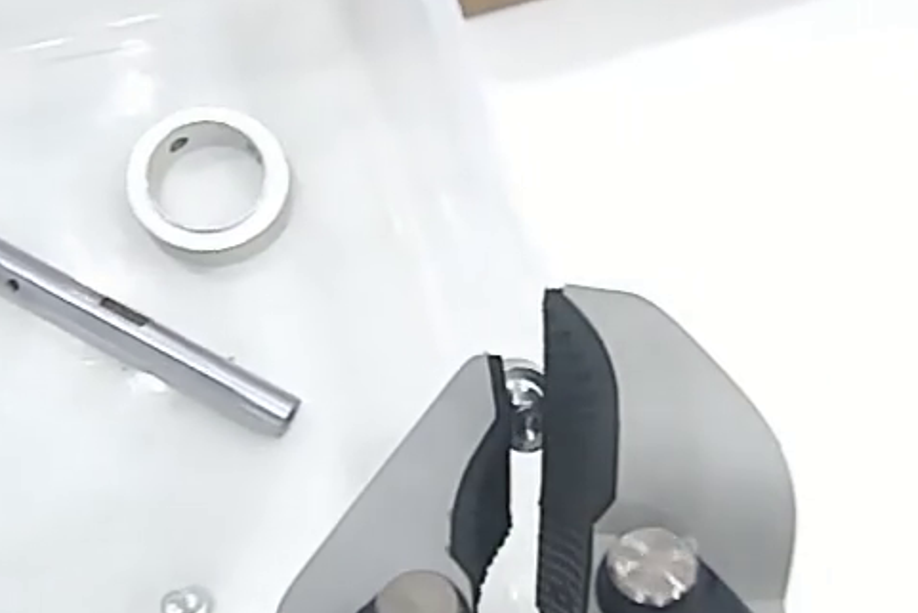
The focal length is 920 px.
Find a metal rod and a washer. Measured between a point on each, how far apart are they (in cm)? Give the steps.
Metal rod: at (111, 327), depth ≈ 28.5 cm
Washer: at (205, 123), depth ≈ 30.0 cm
Offset across the image ≈ 7.0 cm
Depth offset = 30.0 − 28.5 = 1.5 cm
Total distance = √(offset across the image² + depth offset²) = √(7.0² + 1.5²) = 7.2 cm
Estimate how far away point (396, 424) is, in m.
0.297
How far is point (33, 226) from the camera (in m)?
0.290
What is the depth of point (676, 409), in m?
0.103
